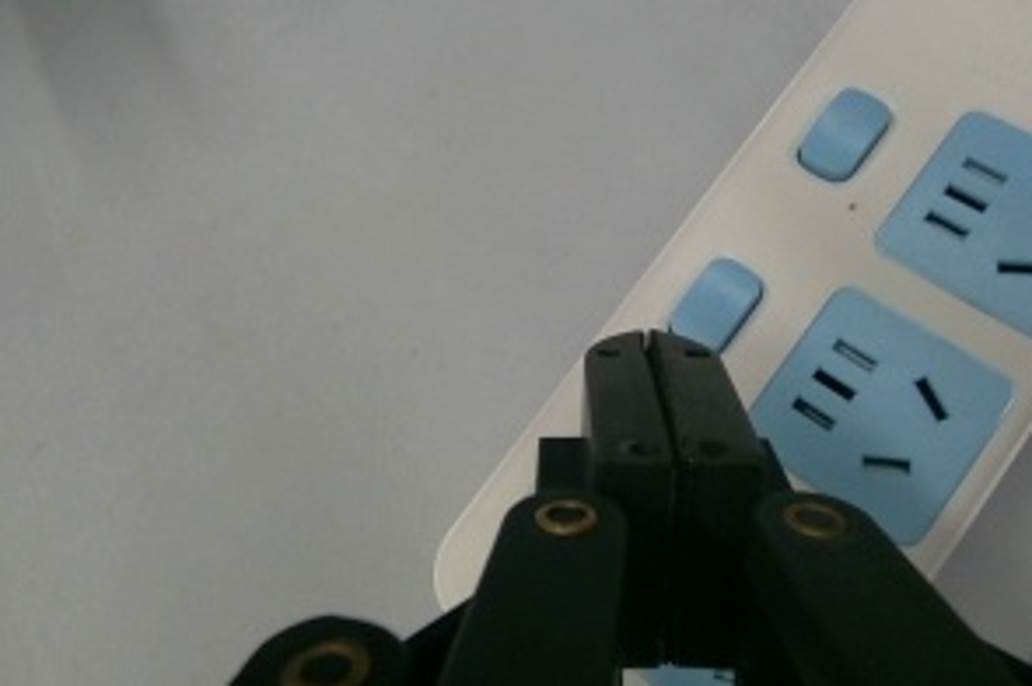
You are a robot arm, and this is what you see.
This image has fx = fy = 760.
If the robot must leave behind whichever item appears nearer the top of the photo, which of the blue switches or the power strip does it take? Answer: the power strip
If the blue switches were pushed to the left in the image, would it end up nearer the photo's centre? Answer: yes
